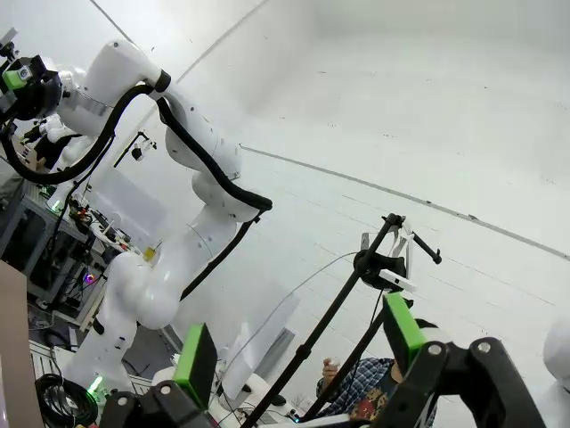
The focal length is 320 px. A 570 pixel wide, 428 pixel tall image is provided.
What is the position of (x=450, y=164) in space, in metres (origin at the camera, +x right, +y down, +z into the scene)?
(1.543, -0.514, 2.764)

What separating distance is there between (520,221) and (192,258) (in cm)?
253.4

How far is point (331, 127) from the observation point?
12.642 ft

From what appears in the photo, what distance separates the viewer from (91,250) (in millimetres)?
2295

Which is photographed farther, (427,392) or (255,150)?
(255,150)

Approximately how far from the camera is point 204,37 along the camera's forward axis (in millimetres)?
3739

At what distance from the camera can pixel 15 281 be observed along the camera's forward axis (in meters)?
0.619

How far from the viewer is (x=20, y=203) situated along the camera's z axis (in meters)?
1.639

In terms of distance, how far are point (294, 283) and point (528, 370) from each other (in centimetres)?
220.3

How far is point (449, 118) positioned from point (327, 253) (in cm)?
192.9

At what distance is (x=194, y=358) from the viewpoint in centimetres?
11.7

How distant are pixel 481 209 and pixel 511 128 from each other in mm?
971

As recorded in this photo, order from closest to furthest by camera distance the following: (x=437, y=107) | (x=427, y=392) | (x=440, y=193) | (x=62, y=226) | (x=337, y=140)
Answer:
(x=427, y=392)
(x=62, y=226)
(x=440, y=193)
(x=437, y=107)
(x=337, y=140)

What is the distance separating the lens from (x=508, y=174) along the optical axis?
7.809 ft

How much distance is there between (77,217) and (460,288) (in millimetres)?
2925

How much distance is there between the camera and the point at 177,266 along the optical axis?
0.753 m

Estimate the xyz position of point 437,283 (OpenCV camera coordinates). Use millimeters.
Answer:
(1204, 517, 2357)

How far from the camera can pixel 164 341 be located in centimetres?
328.6

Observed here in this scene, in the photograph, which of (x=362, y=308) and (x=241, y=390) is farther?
(x=362, y=308)

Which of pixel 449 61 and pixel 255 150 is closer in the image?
pixel 449 61

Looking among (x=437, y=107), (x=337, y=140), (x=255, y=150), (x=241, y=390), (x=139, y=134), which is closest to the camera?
(x=241, y=390)

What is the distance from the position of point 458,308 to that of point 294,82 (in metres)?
4.056

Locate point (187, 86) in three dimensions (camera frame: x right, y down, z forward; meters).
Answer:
(-1.300, -1.740, 3.864)
